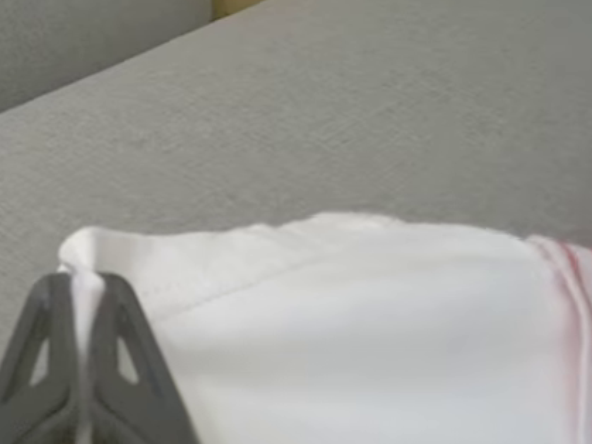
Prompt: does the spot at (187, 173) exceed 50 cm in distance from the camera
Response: no

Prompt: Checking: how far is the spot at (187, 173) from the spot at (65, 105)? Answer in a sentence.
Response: As the crow flies, the spot at (187, 173) to the spot at (65, 105) is 7.0 cm.

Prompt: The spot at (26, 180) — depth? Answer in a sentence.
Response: Seen from the camera, the spot at (26, 180) lies at a depth of 24.3 cm.

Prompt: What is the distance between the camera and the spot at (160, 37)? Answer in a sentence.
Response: The spot at (160, 37) appears at a camera distance of 50.2 cm.

